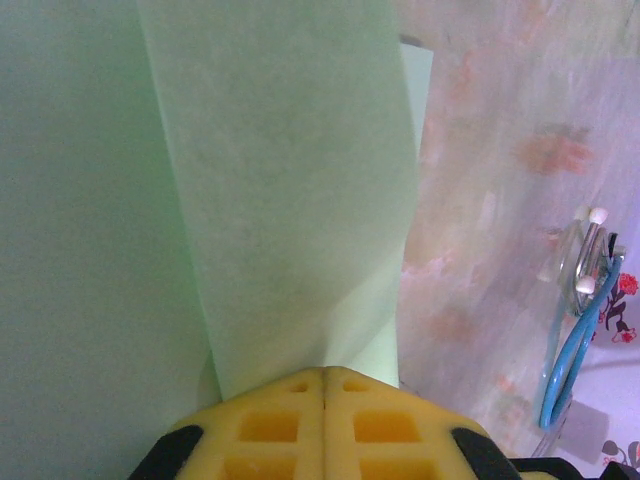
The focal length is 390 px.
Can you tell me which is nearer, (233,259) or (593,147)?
(233,259)

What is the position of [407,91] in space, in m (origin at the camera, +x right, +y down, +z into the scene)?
(0.019, -0.033, 0.087)

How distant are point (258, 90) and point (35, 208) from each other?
0.112ft

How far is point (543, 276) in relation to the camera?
246mm

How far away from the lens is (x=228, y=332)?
0.069m

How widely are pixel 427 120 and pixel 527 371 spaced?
26.1cm

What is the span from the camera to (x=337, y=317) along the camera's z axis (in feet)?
0.290

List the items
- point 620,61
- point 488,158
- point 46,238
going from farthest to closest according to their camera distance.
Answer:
point 620,61 → point 488,158 → point 46,238

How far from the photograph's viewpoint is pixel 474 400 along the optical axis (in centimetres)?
20.2

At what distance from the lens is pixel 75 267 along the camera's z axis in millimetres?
49

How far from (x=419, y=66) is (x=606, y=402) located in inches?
28.08

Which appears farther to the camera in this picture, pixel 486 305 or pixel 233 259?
pixel 486 305

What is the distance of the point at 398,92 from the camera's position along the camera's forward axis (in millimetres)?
84

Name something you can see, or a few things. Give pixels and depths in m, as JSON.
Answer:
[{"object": "sheet", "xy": [290, 200], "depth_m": 0.070}]

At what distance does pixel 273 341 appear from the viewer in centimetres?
7.7

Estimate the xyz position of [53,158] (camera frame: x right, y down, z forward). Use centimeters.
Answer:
(-3.1, -0.9, 4.5)

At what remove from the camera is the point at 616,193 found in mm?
389
